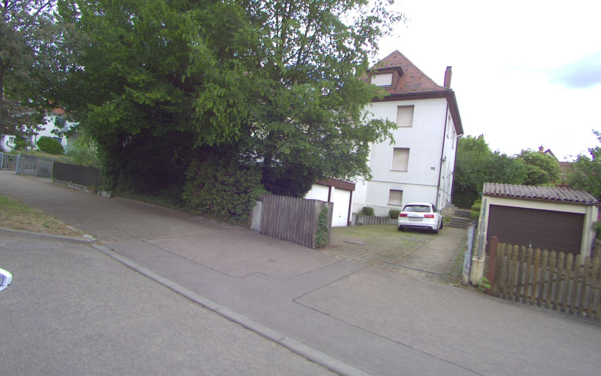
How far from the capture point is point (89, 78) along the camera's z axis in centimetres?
837

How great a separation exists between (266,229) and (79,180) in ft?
38.5

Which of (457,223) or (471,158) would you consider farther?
(471,158)

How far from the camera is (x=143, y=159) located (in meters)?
14.7

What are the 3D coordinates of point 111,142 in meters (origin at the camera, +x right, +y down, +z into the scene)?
(-7.51, -2.04, 12.20)

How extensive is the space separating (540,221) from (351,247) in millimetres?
7993

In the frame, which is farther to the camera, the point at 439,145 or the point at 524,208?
the point at 439,145

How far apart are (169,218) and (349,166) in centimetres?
580

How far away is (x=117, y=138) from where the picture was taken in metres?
12.2

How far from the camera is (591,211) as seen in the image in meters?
10.9

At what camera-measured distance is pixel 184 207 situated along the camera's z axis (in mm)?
11151

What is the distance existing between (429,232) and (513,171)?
467 inches

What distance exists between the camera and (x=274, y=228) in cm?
864

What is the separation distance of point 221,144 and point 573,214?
1268cm

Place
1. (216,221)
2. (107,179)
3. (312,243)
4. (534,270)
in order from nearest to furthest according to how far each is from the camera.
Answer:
(534,270)
(312,243)
(216,221)
(107,179)

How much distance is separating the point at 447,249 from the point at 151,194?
485 inches

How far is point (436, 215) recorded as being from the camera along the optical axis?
14583 millimetres

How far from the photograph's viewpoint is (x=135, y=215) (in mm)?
9561

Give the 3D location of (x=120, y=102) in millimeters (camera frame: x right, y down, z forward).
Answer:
(-5163, -2573, 8810)

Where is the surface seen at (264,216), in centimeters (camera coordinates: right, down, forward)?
(-107, 56, 886)

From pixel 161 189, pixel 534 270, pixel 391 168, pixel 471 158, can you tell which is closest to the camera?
pixel 534 270

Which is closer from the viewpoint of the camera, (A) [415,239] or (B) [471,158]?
(A) [415,239]

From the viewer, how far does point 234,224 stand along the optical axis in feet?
30.8
